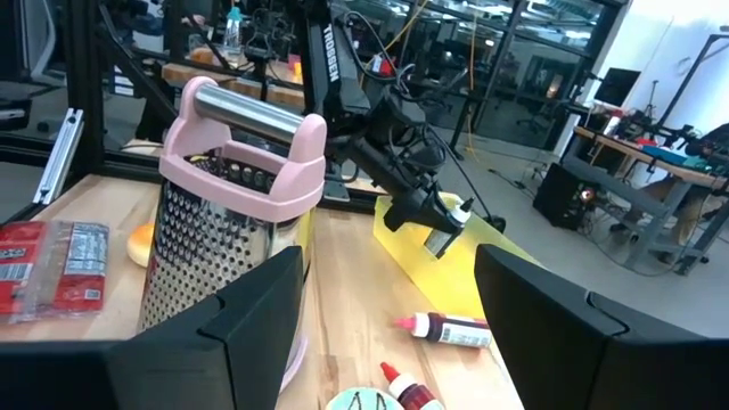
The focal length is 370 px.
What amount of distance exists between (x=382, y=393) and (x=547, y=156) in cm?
556.5

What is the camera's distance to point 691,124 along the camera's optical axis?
3.56 m

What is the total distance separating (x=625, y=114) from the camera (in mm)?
3495

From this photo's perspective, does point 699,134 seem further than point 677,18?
No

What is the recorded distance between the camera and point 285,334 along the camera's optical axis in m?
0.09

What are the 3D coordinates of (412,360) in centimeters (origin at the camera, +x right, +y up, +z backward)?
(5.8, -18.2, -42.4)

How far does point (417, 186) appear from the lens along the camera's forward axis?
551 millimetres

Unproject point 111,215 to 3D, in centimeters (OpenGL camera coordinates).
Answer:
(-35.9, -2.0, -52.6)

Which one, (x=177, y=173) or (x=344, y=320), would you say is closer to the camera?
(x=177, y=173)

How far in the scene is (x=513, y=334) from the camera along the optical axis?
86 mm

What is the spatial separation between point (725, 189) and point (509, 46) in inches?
117.85

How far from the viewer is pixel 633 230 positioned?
10.005ft

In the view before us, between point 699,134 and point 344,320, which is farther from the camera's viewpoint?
point 699,134

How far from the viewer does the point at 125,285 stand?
1.366ft

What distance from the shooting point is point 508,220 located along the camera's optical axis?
327.1cm

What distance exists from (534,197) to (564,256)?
3.586 ft

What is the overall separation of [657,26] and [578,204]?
2.42 m
